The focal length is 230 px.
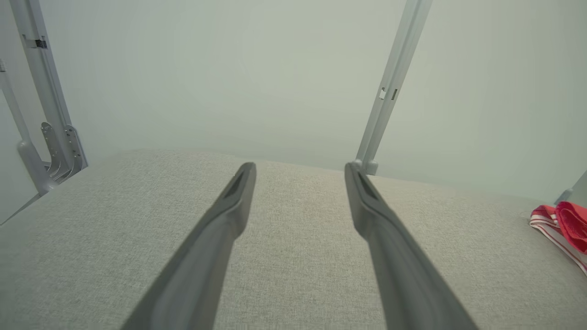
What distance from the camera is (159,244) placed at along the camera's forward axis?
24.1cm

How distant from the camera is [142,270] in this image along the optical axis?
215mm

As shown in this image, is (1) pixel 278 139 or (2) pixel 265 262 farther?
(1) pixel 278 139

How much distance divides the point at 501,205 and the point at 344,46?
0.509 metres

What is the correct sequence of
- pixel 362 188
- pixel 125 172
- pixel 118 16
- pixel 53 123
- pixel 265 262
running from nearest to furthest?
pixel 362 188
pixel 265 262
pixel 125 172
pixel 118 16
pixel 53 123

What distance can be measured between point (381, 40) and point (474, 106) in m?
0.380

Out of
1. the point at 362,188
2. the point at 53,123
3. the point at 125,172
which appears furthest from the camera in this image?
the point at 53,123

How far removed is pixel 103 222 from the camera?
10.09 inches

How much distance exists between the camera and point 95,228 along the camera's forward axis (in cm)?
24.7

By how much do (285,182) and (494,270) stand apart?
0.310 m

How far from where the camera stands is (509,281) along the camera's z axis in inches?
10.68

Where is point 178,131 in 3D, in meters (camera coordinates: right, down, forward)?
(-0.364, -0.085, 0.701)

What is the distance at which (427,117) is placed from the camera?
0.711 metres

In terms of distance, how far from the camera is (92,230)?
24.4 centimetres

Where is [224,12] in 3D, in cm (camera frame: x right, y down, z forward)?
(-17.2, -35.6, 53.7)

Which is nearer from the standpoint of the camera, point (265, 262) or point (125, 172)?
point (265, 262)

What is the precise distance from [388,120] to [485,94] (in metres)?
0.301

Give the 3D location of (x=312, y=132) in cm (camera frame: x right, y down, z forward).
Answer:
(5.8, -8.6, 72.7)

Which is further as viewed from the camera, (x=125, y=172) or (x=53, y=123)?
(x=53, y=123)

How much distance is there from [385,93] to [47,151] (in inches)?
41.40

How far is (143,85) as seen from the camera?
2.038 feet

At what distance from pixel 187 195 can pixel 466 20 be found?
2.548 ft

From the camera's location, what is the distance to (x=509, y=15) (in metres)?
0.562
